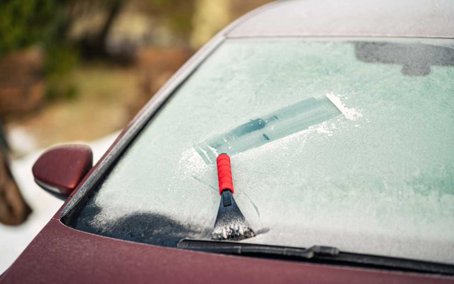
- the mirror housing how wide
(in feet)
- roughly 0.7 feet
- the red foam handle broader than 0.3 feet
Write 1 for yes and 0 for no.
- 0
